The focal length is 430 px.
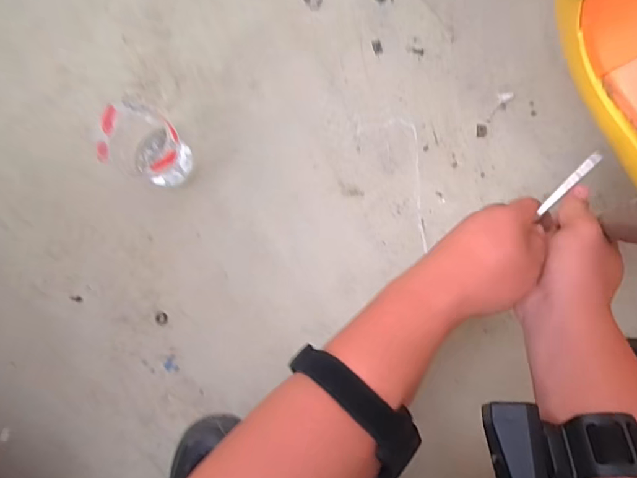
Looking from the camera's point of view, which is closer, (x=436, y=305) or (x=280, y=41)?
(x=436, y=305)

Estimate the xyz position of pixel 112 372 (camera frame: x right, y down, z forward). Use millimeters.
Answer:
(-292, 189, 614)

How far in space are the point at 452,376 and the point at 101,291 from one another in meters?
0.498

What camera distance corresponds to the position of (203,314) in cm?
59.5

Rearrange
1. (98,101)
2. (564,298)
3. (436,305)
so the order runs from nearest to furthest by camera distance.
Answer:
(436,305), (564,298), (98,101)

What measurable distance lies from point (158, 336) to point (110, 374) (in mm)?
93

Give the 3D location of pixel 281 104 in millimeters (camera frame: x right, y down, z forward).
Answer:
(-51, -186, 601)

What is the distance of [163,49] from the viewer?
61.4cm

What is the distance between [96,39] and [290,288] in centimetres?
44.9

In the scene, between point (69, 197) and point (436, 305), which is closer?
point (436, 305)

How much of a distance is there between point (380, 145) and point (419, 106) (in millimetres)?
78

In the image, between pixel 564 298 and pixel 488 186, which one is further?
pixel 488 186

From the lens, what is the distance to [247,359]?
1.903ft

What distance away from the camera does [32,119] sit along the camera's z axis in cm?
60.7

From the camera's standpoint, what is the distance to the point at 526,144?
1.937ft

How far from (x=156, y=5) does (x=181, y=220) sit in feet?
1.024

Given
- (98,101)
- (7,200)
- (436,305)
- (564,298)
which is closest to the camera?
(436,305)

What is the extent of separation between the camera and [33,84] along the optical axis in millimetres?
614

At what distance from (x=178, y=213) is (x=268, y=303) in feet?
0.580

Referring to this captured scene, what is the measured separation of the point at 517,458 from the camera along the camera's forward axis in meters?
0.276

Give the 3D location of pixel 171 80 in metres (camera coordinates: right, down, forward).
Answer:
(-0.210, -0.226, 0.616)

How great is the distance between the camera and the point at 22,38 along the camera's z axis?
615mm

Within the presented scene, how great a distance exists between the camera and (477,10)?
0.598 metres
